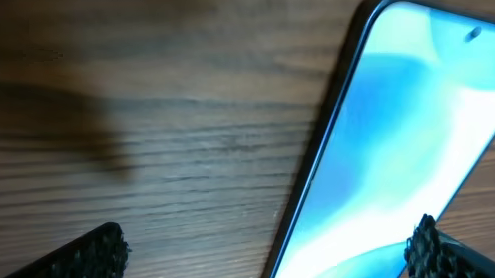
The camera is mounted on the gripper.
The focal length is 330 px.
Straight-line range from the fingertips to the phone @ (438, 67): 76 mm.
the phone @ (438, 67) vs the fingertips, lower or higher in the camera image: Higher.
